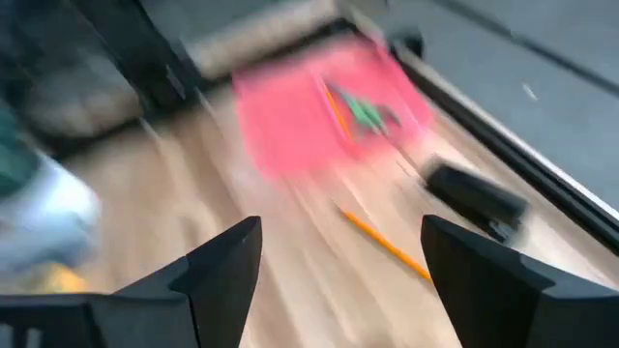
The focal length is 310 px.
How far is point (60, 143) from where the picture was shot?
536 mm

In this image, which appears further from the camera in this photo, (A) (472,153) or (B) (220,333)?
(A) (472,153)

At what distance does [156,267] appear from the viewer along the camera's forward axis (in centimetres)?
40.2

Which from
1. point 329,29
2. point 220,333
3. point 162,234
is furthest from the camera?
point 329,29

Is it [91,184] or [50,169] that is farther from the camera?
[91,184]

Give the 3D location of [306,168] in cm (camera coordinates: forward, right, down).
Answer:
(45.2, -1.3, -0.8)

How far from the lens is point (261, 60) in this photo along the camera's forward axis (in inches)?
23.77

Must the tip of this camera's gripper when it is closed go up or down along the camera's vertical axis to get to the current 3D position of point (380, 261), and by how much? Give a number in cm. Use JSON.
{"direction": "down", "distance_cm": 8.1}

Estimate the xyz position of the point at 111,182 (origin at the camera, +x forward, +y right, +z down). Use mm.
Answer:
(508, -333, 13)

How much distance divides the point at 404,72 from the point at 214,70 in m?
0.359

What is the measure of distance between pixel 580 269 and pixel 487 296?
34.0 cm

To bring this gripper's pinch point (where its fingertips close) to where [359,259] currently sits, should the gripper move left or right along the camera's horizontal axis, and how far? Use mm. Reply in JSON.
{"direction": "right", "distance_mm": 40}

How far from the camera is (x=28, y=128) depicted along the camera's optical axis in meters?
0.482

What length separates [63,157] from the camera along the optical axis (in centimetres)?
54.0

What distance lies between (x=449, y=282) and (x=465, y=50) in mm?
2087

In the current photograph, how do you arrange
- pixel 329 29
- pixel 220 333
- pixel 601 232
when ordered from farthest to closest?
pixel 329 29 → pixel 601 232 → pixel 220 333

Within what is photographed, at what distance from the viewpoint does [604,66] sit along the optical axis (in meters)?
1.595

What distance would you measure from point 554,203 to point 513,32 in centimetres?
197.1

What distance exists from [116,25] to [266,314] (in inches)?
17.89

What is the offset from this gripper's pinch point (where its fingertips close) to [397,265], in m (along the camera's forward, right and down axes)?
(0.241, 0.081, 0.084)

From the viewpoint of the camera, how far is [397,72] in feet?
1.625

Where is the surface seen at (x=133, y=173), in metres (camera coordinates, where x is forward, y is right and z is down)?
(0.510, -0.297, -0.001)

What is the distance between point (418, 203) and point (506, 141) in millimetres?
140

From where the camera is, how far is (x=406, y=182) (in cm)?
41.0

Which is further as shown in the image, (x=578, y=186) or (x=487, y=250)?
(x=578, y=186)

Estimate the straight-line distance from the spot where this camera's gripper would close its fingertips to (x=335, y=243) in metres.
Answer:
0.278

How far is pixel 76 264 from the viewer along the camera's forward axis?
1.402ft
